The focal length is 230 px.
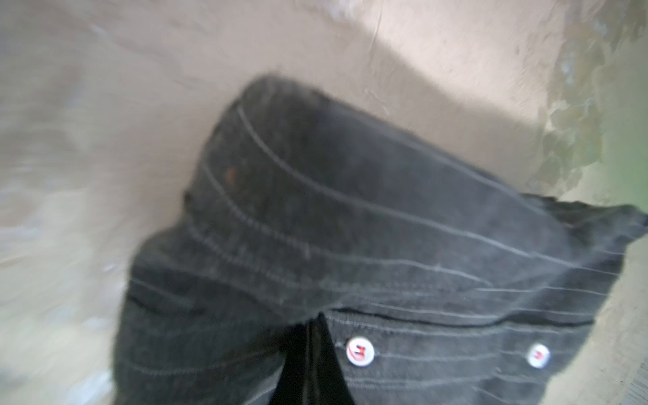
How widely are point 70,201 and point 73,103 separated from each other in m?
0.03

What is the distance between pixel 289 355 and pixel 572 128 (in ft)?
0.77

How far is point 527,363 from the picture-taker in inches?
4.75

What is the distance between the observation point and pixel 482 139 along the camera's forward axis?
0.441 ft

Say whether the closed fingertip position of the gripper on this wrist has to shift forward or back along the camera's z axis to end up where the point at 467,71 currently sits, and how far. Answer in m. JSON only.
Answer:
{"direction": "forward", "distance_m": 0.026}

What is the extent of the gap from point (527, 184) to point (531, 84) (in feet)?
0.20

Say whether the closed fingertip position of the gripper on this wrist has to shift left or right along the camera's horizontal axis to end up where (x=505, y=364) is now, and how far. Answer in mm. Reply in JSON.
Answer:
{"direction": "right", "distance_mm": 105}

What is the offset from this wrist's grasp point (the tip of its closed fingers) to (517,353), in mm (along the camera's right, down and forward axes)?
(110, 27, 25)

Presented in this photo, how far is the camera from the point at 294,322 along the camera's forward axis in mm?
87

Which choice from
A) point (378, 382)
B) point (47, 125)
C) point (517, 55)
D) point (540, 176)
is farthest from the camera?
point (540, 176)

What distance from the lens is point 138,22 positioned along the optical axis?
2.83 inches

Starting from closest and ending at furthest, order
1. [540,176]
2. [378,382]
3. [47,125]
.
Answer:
1. [47,125]
2. [378,382]
3. [540,176]

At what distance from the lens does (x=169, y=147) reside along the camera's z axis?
82 mm

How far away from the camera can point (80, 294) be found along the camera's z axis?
0.269ft

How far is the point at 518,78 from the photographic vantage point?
0.13 m

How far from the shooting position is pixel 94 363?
0.09 meters

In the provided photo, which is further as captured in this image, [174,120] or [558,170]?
[558,170]

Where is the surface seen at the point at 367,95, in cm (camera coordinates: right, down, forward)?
(2.5, -4.3, 10.3)

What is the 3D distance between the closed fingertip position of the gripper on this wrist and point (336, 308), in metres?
0.01

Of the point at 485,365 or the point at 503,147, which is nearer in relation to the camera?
the point at 485,365

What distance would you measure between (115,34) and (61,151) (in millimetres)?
39

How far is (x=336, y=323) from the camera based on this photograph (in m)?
0.10

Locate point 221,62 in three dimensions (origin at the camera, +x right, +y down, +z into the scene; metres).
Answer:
(-0.033, -0.045, 0.082)

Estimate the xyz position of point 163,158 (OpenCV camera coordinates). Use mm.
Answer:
(-54, -13, 82)
